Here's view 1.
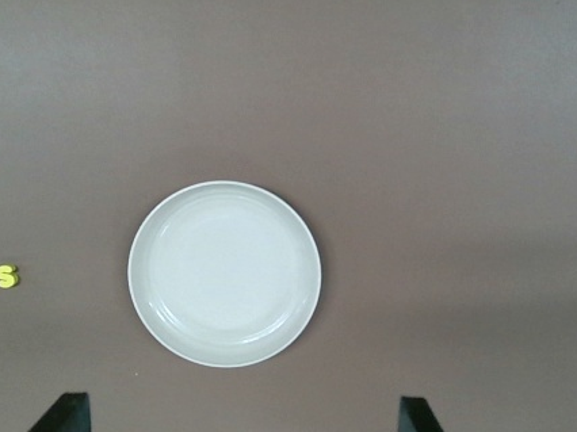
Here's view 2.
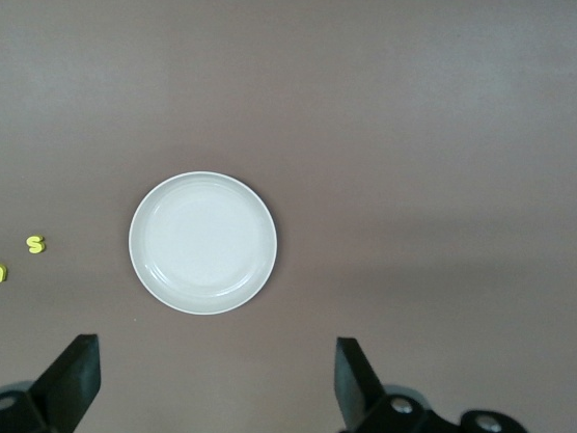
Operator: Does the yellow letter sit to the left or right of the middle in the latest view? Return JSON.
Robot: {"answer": "left"}
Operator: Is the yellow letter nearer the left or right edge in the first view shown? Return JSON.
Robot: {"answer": "left"}
